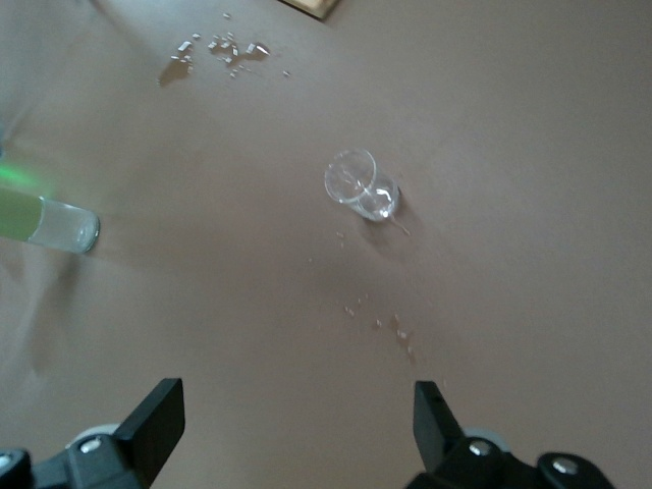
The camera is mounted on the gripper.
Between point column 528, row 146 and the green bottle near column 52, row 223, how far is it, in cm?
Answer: ~62.6 centimetres
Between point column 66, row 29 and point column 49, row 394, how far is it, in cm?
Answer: ~82.4 centimetres
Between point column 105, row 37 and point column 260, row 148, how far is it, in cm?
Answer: ~57.2 centimetres
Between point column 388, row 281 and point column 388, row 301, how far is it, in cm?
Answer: ~1.7 centimetres
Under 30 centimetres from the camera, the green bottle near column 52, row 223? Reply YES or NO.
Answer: NO
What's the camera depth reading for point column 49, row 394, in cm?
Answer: ~58.9 centimetres
